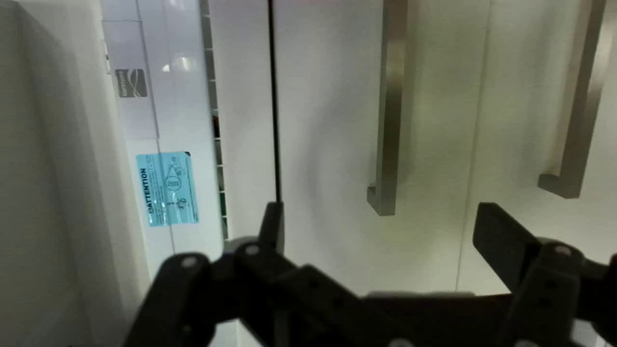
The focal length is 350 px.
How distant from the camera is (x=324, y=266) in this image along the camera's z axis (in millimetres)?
289

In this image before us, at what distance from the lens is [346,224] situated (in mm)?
282

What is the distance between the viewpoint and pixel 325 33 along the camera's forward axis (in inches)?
9.50

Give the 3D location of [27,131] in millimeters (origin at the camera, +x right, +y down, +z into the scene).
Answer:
(-603, -90, 749)

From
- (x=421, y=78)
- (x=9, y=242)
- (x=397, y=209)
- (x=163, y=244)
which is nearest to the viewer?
(x=421, y=78)

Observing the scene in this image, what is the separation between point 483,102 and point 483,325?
0.228 metres

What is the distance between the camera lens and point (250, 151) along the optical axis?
25.2 centimetres

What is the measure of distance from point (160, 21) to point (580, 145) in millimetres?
410

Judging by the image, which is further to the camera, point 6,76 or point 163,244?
point 6,76

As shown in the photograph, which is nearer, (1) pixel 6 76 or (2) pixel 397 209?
(2) pixel 397 209

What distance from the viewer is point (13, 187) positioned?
2.304ft

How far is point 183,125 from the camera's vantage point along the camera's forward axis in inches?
16.20

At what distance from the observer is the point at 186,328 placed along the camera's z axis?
0.083 meters

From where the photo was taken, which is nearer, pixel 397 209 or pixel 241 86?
pixel 241 86

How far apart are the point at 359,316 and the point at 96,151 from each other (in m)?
0.927

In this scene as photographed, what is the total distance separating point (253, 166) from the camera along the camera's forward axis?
25.6cm

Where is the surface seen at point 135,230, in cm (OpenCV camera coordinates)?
(-45.4, 14.4, 91.1)

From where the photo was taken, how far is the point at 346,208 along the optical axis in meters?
0.279

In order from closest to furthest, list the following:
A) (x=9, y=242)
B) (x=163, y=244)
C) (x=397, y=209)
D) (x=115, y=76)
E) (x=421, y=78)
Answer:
(x=421, y=78) → (x=397, y=209) → (x=115, y=76) → (x=163, y=244) → (x=9, y=242)

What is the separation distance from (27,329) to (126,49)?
2.235ft

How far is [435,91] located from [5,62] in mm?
830

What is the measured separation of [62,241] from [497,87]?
977mm

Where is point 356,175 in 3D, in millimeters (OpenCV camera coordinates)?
(34, 1, 273)
